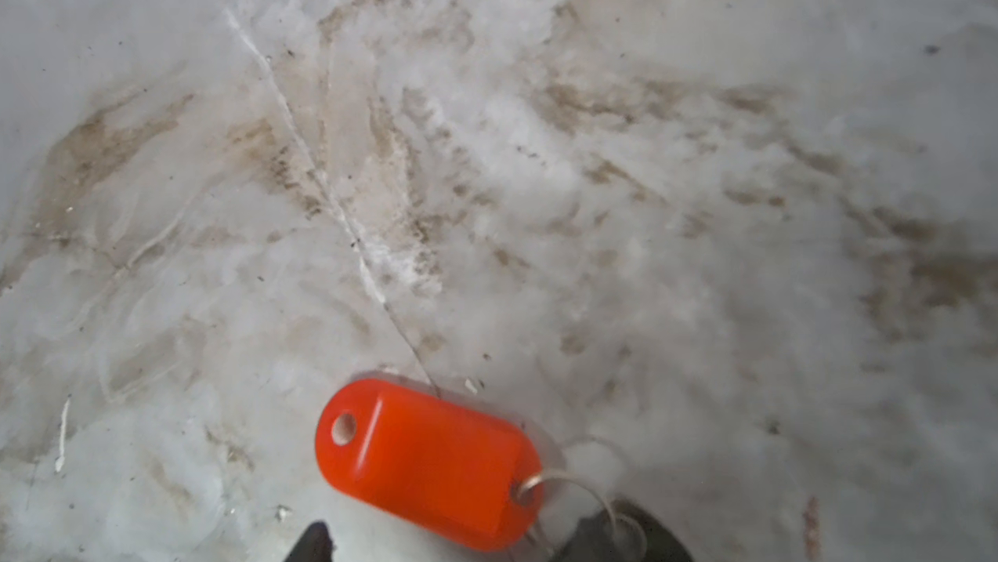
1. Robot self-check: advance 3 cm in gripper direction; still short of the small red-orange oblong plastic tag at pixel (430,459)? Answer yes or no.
No
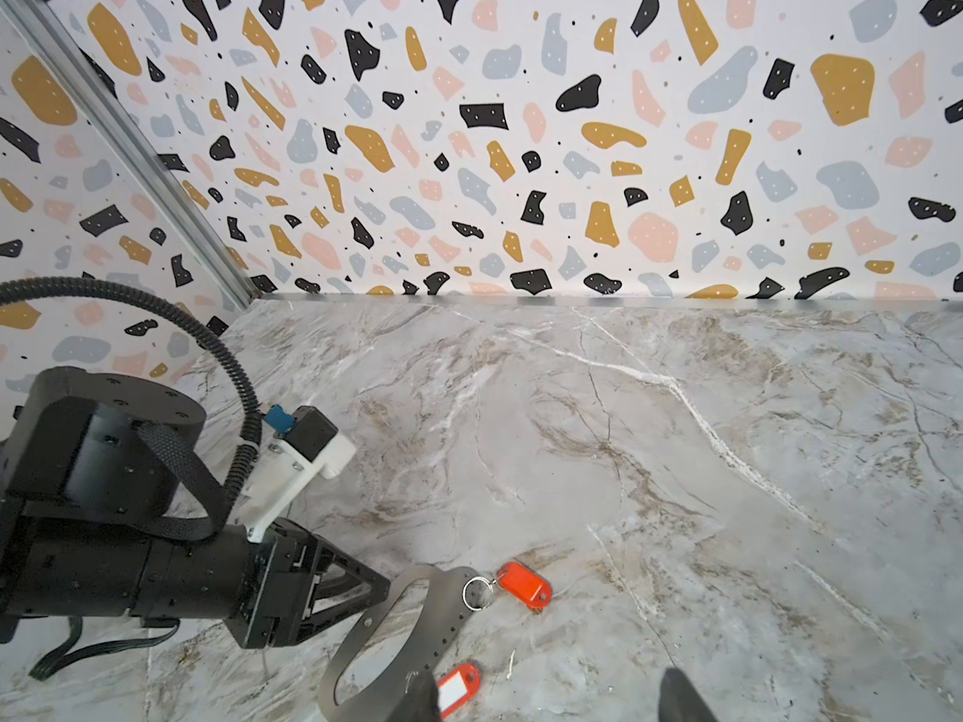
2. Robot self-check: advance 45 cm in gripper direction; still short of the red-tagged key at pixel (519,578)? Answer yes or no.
No
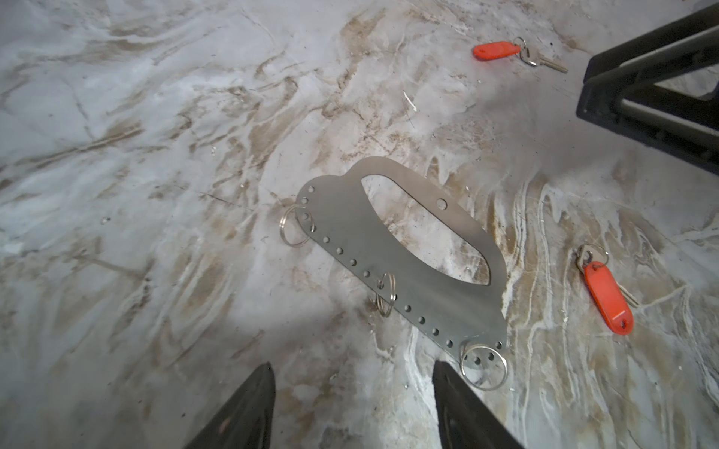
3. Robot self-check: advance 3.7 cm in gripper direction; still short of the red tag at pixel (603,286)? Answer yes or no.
Yes
